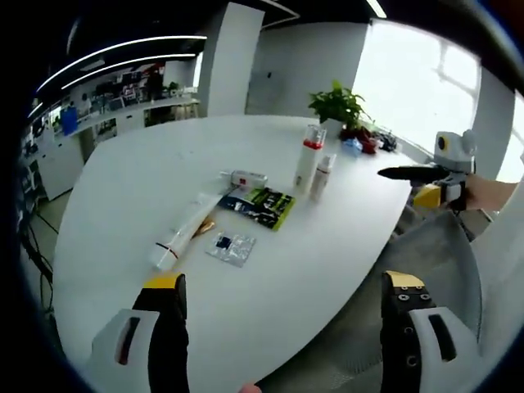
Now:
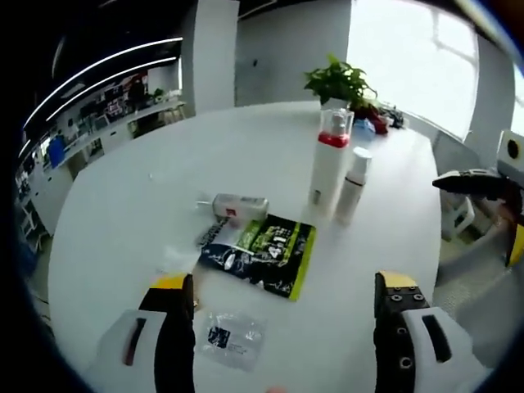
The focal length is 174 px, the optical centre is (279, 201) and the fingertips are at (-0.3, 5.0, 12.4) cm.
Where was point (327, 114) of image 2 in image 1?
[311, 130]
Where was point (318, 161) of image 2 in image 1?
[302, 158]
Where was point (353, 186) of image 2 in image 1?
[321, 173]
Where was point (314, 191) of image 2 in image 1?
[297, 177]
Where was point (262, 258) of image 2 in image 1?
[258, 207]
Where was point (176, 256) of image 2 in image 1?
[205, 196]
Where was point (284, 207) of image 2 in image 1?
[276, 185]
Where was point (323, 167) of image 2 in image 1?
[304, 161]
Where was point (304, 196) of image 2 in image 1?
[290, 180]
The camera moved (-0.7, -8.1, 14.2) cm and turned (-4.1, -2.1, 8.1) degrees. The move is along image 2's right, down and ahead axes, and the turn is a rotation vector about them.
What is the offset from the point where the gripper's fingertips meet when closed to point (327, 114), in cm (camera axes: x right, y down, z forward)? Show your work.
Match in image 1: (311, 130)
Lens distortion: too large to triangulate
Depth ≈ 19.5 cm
Right of the camera ≈ 6.1 cm
Down from the camera ≈ -11.1 cm
Offset = (right, down, depth) - fingertips = (6.1, -11.1, 19.5) - (-0.3, 5.0, 12.4) = (6.4, -16.1, 7.1) cm
Between the fingers? no
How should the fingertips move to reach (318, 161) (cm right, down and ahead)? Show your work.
Match in image 1: (302, 158)
Lens distortion: too large to triangulate
Depth ≈ 23.3 cm
Right of the camera ≈ 5.5 cm
Down from the camera ≈ -5.6 cm
Offset = (right, down, depth) - fingertips = (5.5, -5.6, 23.3) - (-0.3, 5.0, 12.4) = (5.8, -10.6, 10.9) cm
Between the fingers? no
